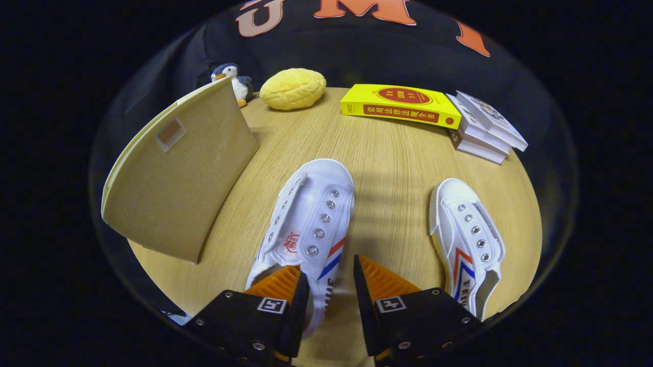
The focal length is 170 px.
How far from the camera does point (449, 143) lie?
0.282 m

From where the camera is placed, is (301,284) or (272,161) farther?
(272,161)

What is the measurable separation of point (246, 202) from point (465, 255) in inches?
11.27

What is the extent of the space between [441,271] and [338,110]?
422 millimetres

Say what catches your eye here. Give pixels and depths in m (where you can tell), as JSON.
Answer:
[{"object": "pale wood-grain bench", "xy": [393, 163], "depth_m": 0.255}, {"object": "plush penguin", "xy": [233, 79]}, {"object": "knobbly yellow cushion", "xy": [293, 89], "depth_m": 0.302}, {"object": "box", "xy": [176, 176]}, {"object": "thick yellow book", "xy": [400, 106], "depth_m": 0.281}]

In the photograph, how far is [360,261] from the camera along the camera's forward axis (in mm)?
134

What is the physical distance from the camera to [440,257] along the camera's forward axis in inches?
5.77

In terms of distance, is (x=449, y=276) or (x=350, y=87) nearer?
(x=449, y=276)

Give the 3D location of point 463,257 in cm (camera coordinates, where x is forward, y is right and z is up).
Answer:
(10.6, 12.3, -7.2)

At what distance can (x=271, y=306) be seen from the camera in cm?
6.1

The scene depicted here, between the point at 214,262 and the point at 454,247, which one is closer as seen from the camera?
the point at 454,247

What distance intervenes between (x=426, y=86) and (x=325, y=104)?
1.278ft

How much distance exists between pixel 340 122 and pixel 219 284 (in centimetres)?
40.4

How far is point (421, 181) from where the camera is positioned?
231 mm

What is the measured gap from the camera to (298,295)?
3.18 inches

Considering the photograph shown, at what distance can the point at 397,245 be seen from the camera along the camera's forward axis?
18.0 cm

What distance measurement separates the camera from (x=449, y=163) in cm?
24.8

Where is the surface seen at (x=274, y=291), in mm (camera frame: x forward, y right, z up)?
(82, -36, -74)
